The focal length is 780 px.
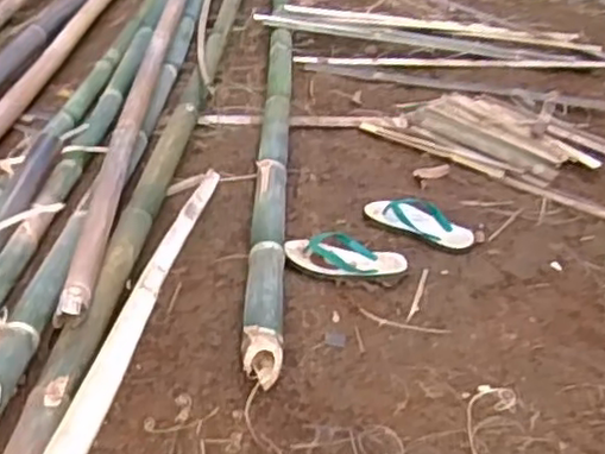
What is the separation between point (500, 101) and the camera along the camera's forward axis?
2.267 meters

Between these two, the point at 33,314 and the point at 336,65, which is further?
the point at 336,65

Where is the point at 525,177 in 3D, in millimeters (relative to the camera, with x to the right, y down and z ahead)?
(539, -117, 1939)

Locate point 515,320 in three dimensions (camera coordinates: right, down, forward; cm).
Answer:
(40.2, 17.9, 149.7)

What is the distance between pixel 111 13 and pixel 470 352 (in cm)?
180.3

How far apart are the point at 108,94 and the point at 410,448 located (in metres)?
1.305

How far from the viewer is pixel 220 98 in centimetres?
221.0

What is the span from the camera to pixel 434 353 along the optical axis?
4.569ft

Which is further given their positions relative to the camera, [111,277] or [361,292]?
[361,292]

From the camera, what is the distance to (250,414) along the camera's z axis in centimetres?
124.3

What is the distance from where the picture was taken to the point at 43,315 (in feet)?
4.170

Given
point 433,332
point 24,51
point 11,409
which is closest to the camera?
point 11,409

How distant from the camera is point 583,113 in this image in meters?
2.314

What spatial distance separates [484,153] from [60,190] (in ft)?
3.435

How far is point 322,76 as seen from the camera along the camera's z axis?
235.6cm

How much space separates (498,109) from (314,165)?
612 mm

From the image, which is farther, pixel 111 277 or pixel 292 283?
pixel 292 283

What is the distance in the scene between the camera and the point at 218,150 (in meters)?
1.961

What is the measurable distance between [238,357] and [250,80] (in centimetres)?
118.9

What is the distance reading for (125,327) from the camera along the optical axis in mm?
952

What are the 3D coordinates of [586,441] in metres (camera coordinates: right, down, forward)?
(0.457, 0.347, 1.268)

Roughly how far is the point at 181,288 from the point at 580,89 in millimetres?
1533

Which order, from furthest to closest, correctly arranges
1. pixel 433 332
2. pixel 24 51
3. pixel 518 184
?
pixel 24 51 → pixel 518 184 → pixel 433 332
